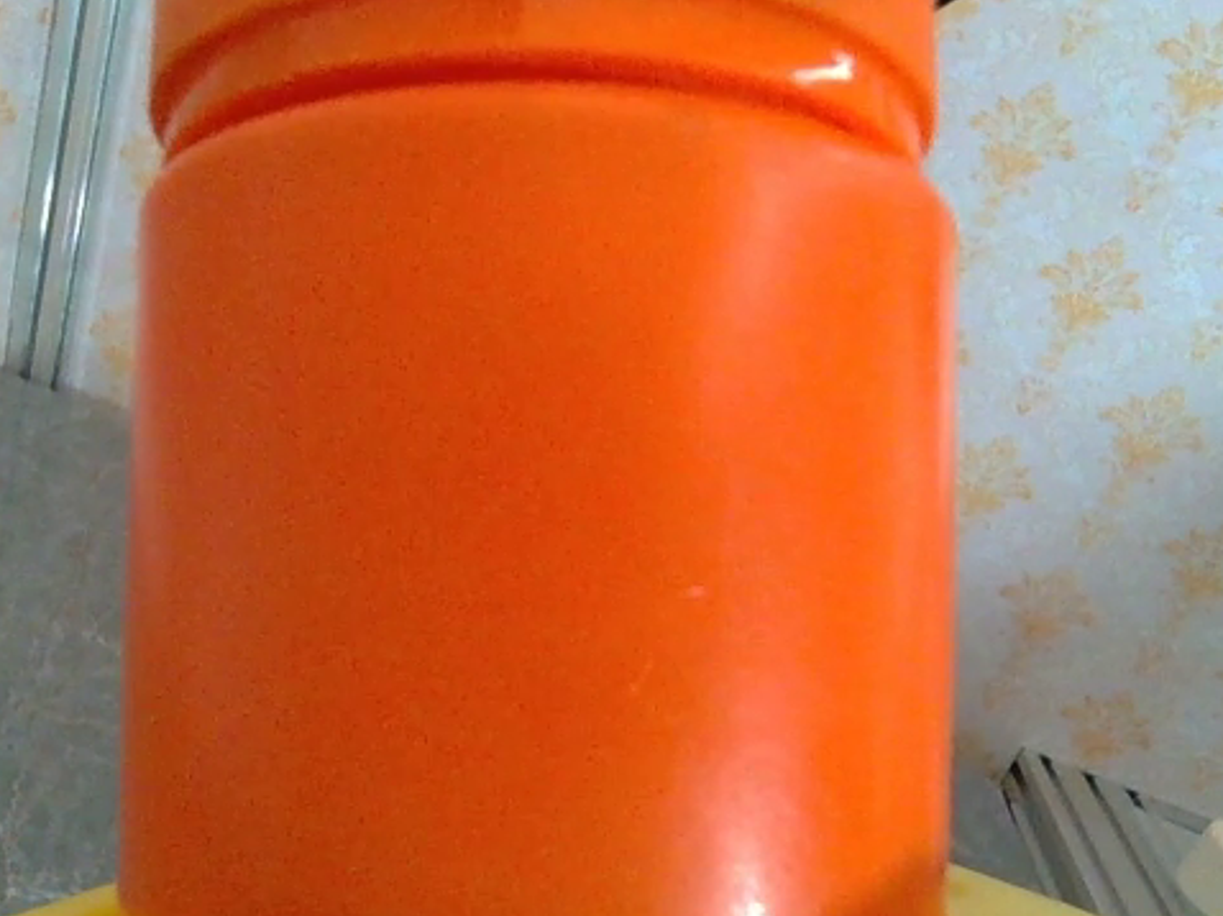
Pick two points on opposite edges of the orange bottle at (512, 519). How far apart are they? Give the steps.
Actual size ~ 4.8 cm
Endpoints: (134, 519), (950, 519)
Size in pixels = 950 - 134 = 816 px
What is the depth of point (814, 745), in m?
0.054
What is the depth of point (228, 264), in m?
0.054
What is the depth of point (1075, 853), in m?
0.561
